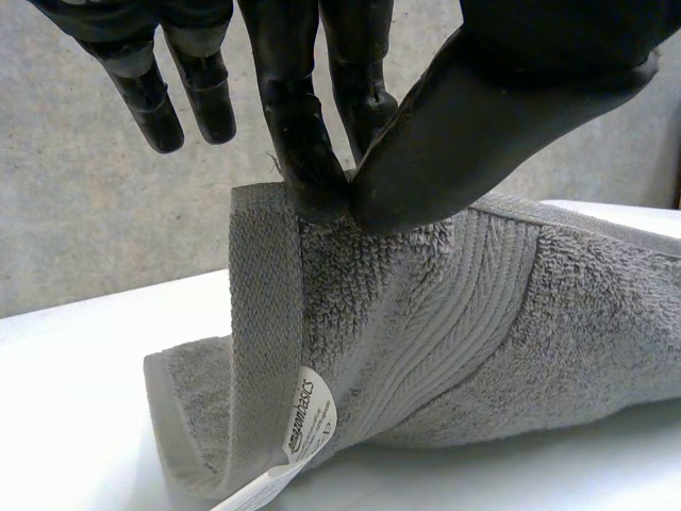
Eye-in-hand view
The surface at (403, 476) is at a depth of 22.0 cm.
In this image, the depth of the surface at (649, 417) is roughly 24.6 cm.
The range from the camera to the surface at (18, 253) is 58.4 cm.
